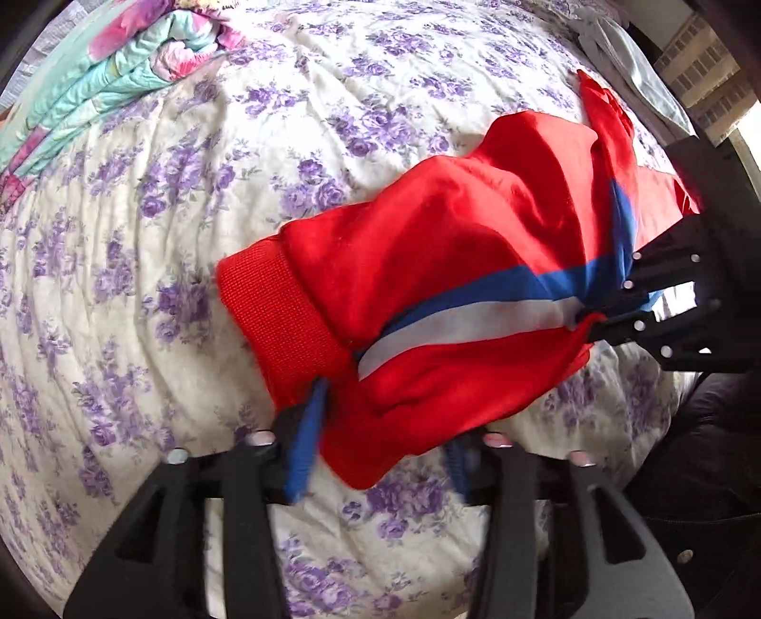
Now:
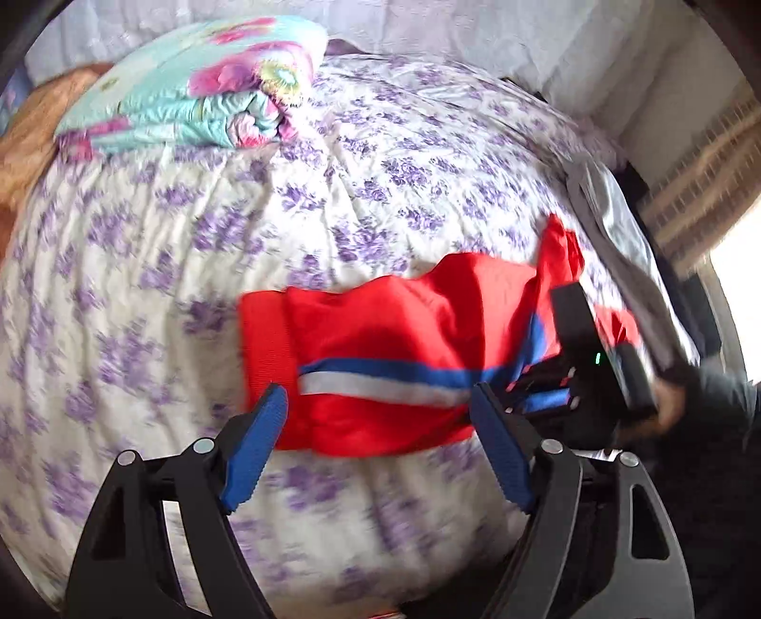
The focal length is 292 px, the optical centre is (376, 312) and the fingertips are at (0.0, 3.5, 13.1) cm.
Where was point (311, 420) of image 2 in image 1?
[379, 408]
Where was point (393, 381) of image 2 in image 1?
[483, 308]
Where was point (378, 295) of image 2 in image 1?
[428, 186]
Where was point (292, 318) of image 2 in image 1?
[303, 265]
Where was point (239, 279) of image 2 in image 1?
[212, 231]
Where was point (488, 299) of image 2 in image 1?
[566, 167]
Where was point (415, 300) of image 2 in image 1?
[479, 183]
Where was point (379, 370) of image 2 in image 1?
[459, 297]
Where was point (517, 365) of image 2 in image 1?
[617, 254]
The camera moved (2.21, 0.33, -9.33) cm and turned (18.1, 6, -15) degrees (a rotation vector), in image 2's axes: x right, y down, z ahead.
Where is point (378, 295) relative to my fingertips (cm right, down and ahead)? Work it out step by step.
In image 1: (428, 186)
Lens distortion: too large to triangulate
Depth by eye: about 24.3 cm
Right of the camera = (x - centre x) * depth / focal length = (378 - 376) * 24.3 / 292 = 0.2 cm
Down from the camera = (y - centre y) * depth / focal length = (295 - 312) * 24.3 / 292 = -1.4 cm
From the fingertips = (right, down, depth) - fingertips = (0.2, -1.4, 24.3) - (0.0, 3.5, 13.1) = (0.2, -4.9, 11.2) cm
Would the fingertips close on that exact spot? no
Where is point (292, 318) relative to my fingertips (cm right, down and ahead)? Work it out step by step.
In image 1: (303, 265)
Lens distortion: too large to triangulate
Depth by eye: about 21.3 cm
Right of the camera: about -6.3 cm
Down from the camera: about 0.4 cm
From the fingertips = (right, down, depth) - fingertips = (-6.3, 0.4, 21.3) - (0.0, 3.5, 13.1) = (-6.3, -3.1, 8.2) cm
Would the fingertips close on that exact spot? no
